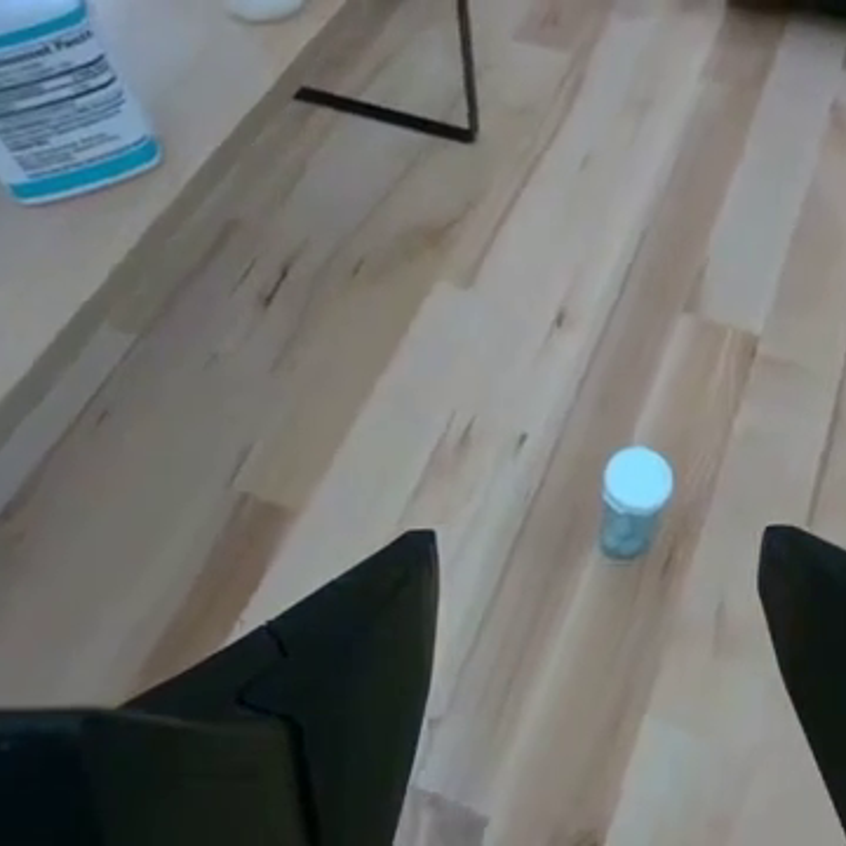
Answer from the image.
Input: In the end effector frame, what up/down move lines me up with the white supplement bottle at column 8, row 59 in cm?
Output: up 8.1 centimetres
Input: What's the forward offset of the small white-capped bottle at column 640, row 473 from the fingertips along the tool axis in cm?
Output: 17.6 centimetres
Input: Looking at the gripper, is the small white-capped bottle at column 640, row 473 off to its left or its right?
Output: right
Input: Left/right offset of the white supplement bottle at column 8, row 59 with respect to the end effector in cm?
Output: left 15.3 centimetres
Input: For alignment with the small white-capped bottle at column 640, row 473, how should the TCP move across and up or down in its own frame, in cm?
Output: right 3.3 centimetres, then down 6.1 centimetres
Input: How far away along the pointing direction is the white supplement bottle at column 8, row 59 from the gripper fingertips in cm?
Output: 13.2 centimetres
